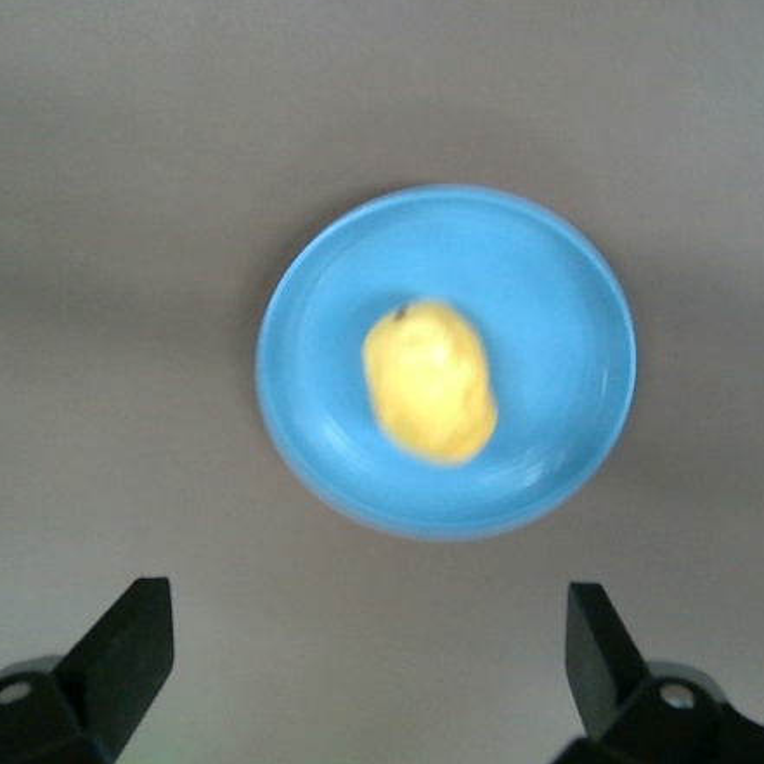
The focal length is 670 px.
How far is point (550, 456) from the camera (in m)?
0.38
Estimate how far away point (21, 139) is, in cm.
33.0
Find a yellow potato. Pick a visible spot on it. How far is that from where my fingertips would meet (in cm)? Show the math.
Where the fingertips would meet: pixel (376, 596), depth ≈ 16.4 cm
Yellow potato: pixel (425, 362), depth ≈ 32.8 cm
Forward = object depth - fingertip depth = 32.8 - 16.4 = 16.4 cm
Right of the fingertips ≈ 1.3 cm
Down from the fingertips ≈ -5.5 cm
Distance = √(forward² + right² + down²) = √(16.4² + 1.3² + (-5.5)²) = 17.3 cm
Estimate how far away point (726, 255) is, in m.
0.35
